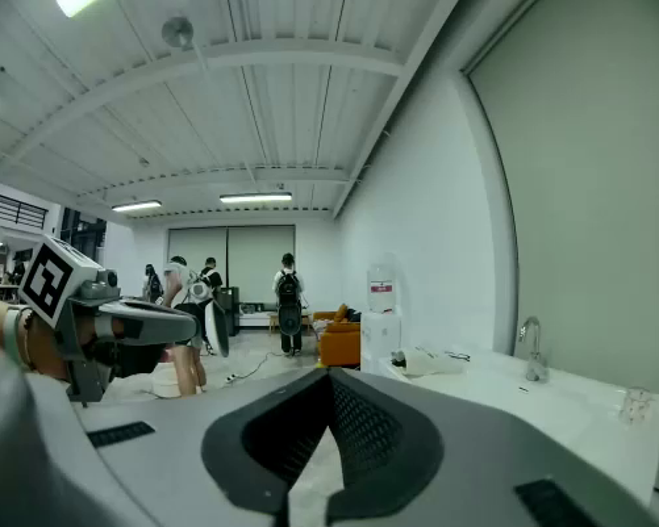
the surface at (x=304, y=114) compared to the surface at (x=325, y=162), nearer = surface at (x=304, y=114)
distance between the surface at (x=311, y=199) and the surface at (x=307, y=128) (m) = 2.1
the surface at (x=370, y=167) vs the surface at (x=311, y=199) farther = surface at (x=311, y=199)
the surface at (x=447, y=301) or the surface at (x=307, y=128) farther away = surface at (x=307, y=128)
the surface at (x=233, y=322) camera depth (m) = 4.1
